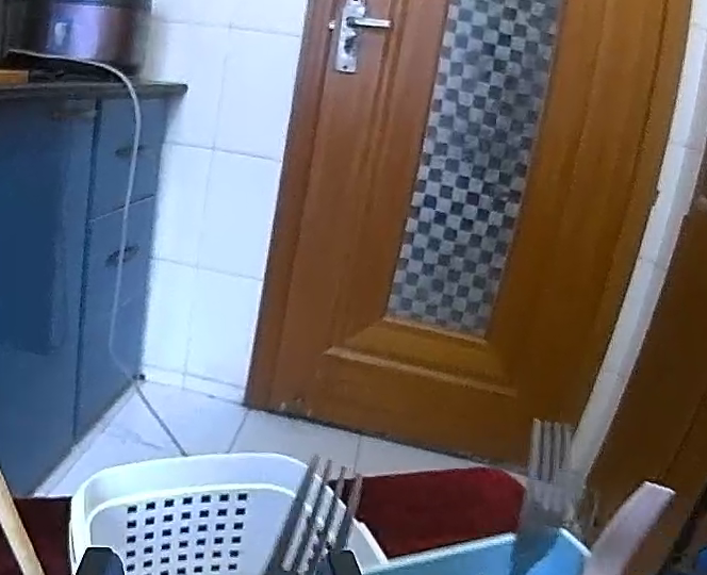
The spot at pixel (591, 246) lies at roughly 151cm from the camera.
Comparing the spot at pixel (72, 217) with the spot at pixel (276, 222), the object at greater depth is the spot at pixel (276, 222).
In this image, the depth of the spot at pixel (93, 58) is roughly 121cm.
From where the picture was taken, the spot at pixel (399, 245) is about 153cm away.
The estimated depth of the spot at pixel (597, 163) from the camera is 146cm.
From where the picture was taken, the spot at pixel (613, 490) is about 137cm away.
